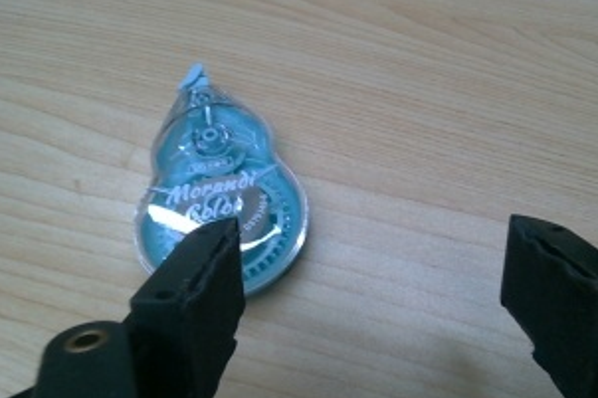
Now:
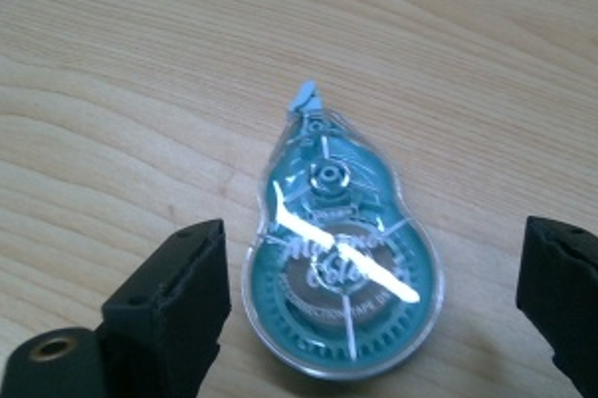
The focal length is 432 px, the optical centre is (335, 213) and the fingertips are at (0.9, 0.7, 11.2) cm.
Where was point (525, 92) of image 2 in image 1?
[394, 63]
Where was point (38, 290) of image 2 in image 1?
out of view
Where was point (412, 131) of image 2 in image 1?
[294, 101]
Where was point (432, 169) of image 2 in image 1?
[311, 130]
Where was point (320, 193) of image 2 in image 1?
[203, 152]
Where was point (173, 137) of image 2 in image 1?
[80, 123]
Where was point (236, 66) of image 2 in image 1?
[140, 60]
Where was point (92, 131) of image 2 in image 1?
[2, 124]
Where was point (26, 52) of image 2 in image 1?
out of view
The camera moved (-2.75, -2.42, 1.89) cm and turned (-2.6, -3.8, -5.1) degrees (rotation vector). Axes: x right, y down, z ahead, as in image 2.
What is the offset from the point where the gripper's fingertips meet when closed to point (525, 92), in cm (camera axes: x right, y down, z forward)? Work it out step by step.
In image 1: (394, 63)
Lens distortion: small
Corrected for the turn = (394, 63) rotated by (2.6, 3.8, 5.1) degrees = (439, 46)
Parallax in x = 439 - 525 = -86 px
Pixels from centre = 439 - 335 = 104 px
Depth = (focal length * move right - pixels from centre * move ahead) / parallax = (432 * (-2.75) - 104 * 1.89) / (-86) = (-1188 - 196.56) / (-86) = -1384.56 / (-86) = 16.1 cm
Right of the camera = (x - centre x) * depth / focal length = (525 - 335) * 16.1 / 432 = 7.1 cm
Down from the camera = (y - centre y) * depth / focal length = (92 - 213) * 16.1 / 432 = -4.5 cm
Offset = (right, down, depth) - fingertips = (7.1, -4.5, 16.1) - (0.9, 0.7, 11.2) = (6.2, -5.2, 4.9) cm
If I closed now, would that point be between the fingertips? no
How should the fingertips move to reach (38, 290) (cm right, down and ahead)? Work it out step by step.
In image 1: out of view, so can't triangulate
Depth by eye ~ 12.5 cm
Right of the camera = (x - centre x) * depth / focal length = (38 - 335) * 12.5 / 432 = -8.6 cm
Down from the camera = (y - centre y) * depth / focal length = (290 - 213) * 12.5 / 432 = 2.2 cm
Offset = (right, down, depth) - fingertips = (-8.6, 2.2, 12.5) - (0.9, 0.7, 11.2) = (-9.5, 1.5, 1.3) cm
If I closed now, would that point be between the fingertips? no
